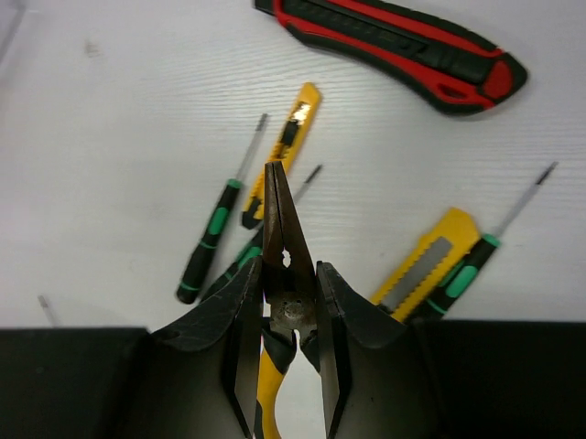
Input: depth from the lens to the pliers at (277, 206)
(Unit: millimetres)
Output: 134 mm
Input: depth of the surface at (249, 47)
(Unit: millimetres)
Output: 235 mm
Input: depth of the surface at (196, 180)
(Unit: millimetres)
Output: 262 mm
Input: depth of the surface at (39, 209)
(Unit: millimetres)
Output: 325 mm
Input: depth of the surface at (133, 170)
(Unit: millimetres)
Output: 282 mm
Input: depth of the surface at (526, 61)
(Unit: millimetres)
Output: 184 mm
